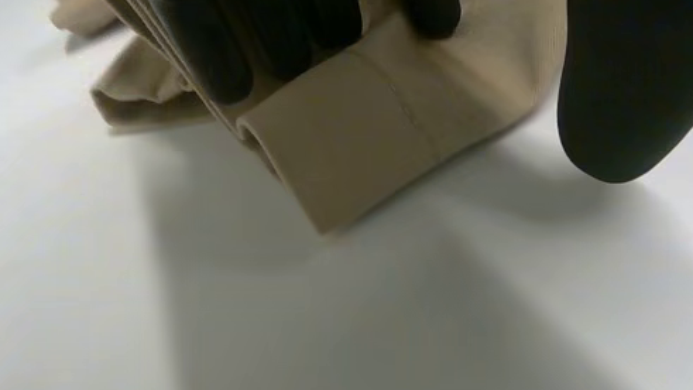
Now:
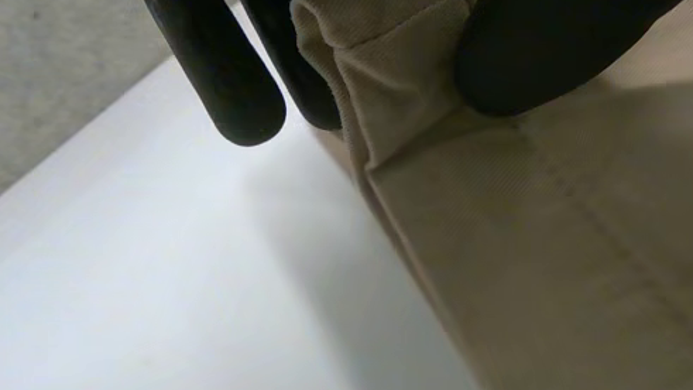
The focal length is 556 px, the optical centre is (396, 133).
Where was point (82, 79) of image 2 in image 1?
out of view
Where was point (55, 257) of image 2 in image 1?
out of view
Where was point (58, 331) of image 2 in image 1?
out of view
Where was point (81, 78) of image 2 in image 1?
out of view
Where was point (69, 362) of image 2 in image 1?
out of view
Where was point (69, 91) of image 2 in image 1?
out of view
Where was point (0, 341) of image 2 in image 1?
out of view
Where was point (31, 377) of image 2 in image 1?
out of view
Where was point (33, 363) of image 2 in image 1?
out of view
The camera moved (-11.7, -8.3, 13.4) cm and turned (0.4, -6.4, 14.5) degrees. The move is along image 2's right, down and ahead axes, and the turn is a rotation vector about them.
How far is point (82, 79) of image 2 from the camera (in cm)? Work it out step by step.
Match in image 1: out of view, so can't triangulate
Depth ≈ 51.8 cm
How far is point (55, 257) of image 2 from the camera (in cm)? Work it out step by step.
Match in image 1: out of view, so can't triangulate
Depth ≈ 34.0 cm
